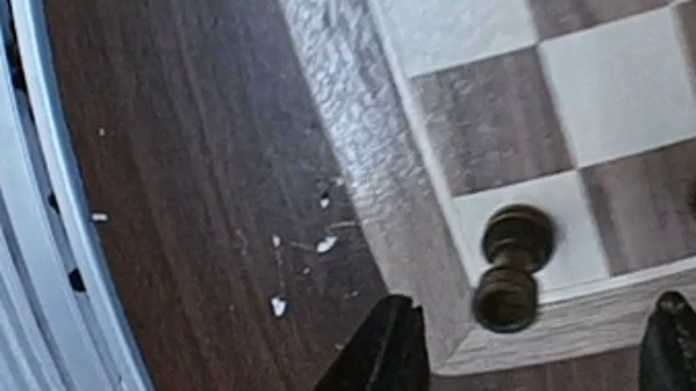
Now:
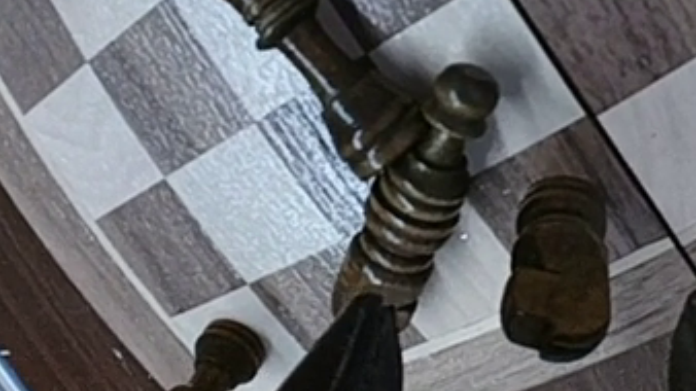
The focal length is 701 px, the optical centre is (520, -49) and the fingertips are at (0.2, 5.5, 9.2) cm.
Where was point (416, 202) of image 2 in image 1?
out of view
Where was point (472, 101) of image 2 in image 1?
out of view
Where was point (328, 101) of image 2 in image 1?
out of view
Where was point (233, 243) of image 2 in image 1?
[584, 124]
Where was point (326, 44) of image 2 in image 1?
out of view
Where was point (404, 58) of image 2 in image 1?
out of view
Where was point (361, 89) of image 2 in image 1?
out of view
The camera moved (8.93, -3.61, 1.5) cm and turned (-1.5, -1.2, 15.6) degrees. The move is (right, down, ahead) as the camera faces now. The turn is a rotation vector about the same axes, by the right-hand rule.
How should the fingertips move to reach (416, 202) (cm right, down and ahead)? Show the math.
In image 1: out of view, so can't triangulate
Depth: about 11.2 cm
Right of the camera: about -1.8 cm
Down from the camera: about 4.2 cm
From the fingertips = (right, down, depth) - fingertips = (-1.8, 4.2, 11.2) - (0.2, 5.5, 9.2) = (-2.0, -1.3, 2.0) cm
Would the fingertips close on that exact spot? no
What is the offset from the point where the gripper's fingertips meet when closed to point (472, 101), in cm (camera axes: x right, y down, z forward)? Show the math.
In image 1: out of view, so can't triangulate
Depth: about 11.0 cm
Right of the camera = (x - centre x) * depth / focal length = (472 - 520) * 11.0 / 701 = -0.8 cm
Down from the camera = (y - centre y) * depth / focal length = (101 - (-49)) * 11.0 / 701 = 2.4 cm
From the fingertips = (right, down, depth) - fingertips = (-0.8, 2.4, 11.0) - (0.2, 5.5, 9.2) = (-1.0, -3.1, 1.8) cm
Would the fingertips close on that exact spot? no
